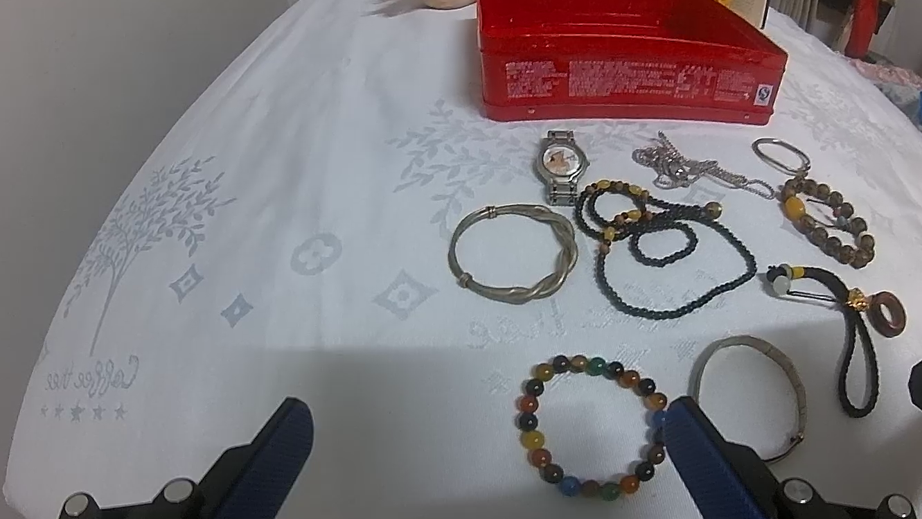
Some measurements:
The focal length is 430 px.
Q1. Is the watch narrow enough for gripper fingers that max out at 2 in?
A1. yes

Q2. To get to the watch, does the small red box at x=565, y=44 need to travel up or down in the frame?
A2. down

